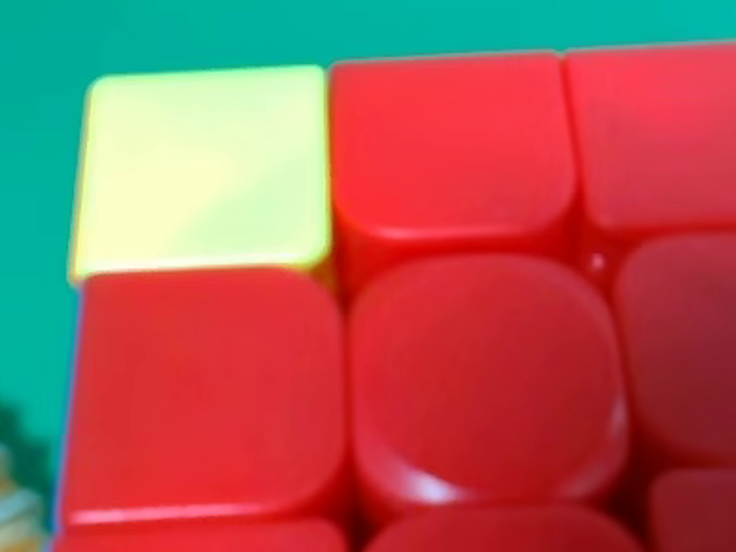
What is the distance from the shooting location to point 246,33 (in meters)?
0.431

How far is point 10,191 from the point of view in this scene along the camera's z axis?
1.272ft

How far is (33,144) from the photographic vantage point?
397 mm

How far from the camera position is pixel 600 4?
1.499 feet

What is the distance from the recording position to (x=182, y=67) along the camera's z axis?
0.420 meters

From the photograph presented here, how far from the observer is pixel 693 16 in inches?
18.04

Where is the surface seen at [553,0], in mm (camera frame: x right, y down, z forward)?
(74, -109, 455)

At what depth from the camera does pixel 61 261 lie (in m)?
0.377

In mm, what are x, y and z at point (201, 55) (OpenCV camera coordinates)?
(-61, -80, 424)

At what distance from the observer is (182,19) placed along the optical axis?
43.1 cm

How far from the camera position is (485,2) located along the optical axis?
45.1 centimetres
